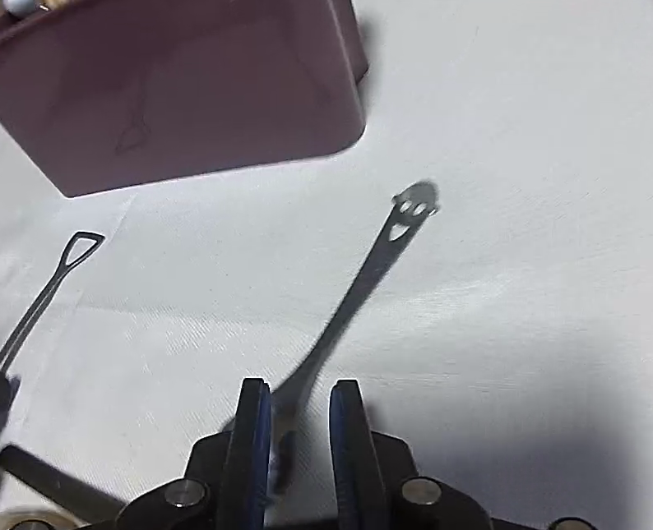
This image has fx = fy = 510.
Question: What distance separates the point at (311, 214) from the camera? Answer in millimeters.
Answer: 196 mm.

Question: Can you tell me which is farther away, the point at (590, 320) or the point at (36, 64)?
Answer: The point at (36, 64).

Question: For this photo, is the point at (420, 265) or the point at (414, 168) closer to the camera?
Answer: The point at (420, 265).

Question: Depth estimate for the point at (610, 380), please. Answer in millimeters.
Answer: 128 mm.

Question: Tell me how far into the scene the point at (630, 336) sits, measured from the camera. Answer in millimeters.
Answer: 133 mm.

Question: How far do you reckon the point at (610, 380) is from the point at (36, 64)? Answer in millimeters.
Answer: 244 mm.

Question: What's the straight distance from the point at (630, 336) over to the point at (590, 320)? Answer in millimeters.
Answer: 14 mm.

